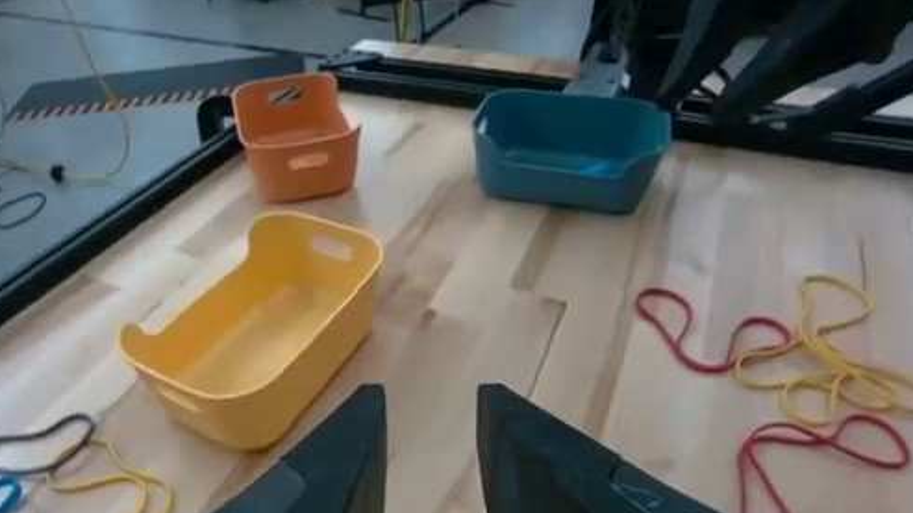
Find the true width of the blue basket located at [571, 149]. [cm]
Roughly 14.2 cm.
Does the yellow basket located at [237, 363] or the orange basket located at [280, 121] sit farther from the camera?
The orange basket.
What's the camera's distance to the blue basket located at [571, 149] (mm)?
Roughly 552 mm.
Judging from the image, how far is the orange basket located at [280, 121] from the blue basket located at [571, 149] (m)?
Roughly 0.289 m.
